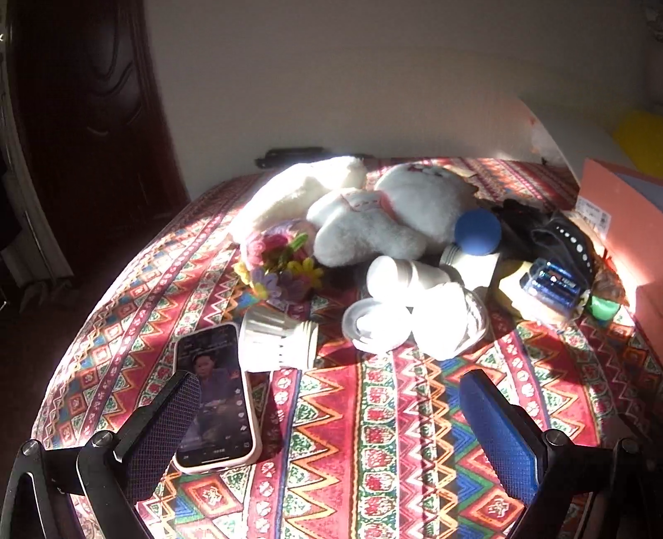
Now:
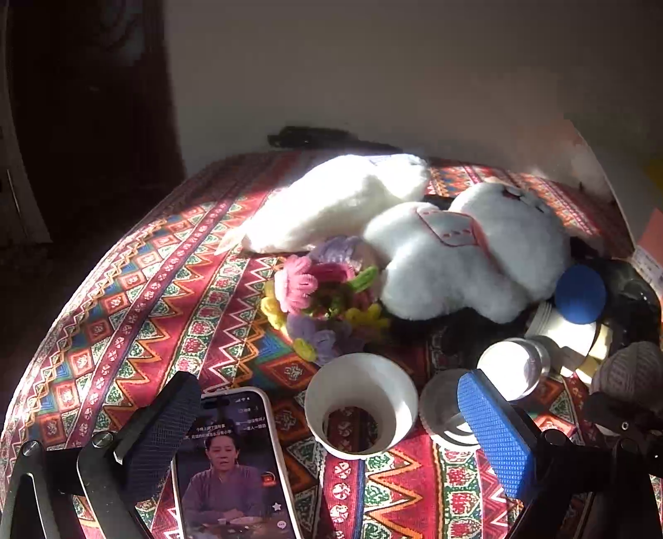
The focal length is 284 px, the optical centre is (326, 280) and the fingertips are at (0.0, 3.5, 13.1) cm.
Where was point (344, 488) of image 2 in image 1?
[286, 380]
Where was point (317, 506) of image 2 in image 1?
[267, 393]
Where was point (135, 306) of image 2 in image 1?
[153, 290]
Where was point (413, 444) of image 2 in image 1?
[341, 352]
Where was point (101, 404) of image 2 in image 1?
[128, 352]
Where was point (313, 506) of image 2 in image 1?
[264, 394]
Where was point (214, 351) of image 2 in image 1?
[207, 308]
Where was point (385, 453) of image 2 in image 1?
[318, 357]
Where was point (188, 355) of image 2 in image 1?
[190, 312]
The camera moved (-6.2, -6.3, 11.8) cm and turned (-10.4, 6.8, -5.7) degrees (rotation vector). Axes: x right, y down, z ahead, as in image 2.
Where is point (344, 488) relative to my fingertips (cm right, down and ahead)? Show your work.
Match in image 1: (286, 380)
Lens distortion: too large to triangulate
Depth ≈ 14.7 cm
Right of the camera ≈ 1.1 cm
Down from the camera ≈ 13.3 cm
From the fingertips = (right, down, depth) − fingertips = (1.1, 13.3, 14.7) − (0.0, 3.5, 13.1) = (1.1, 9.8, 1.6) cm
Would the fingertips close on that exact spot? no
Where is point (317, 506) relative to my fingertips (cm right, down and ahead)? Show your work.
Match in image 1: (267, 393)
Lens distortion: too large to triangulate
Depth ≈ 13.8 cm
Right of the camera ≈ -0.6 cm
Down from the camera ≈ 14.2 cm
From the fingertips = (right, down, depth) − fingertips = (-0.6, 14.2, 13.8) − (0.0, 3.5, 13.1) = (-0.6, 10.7, 0.7) cm
Would the fingertips close on that exact spot? no
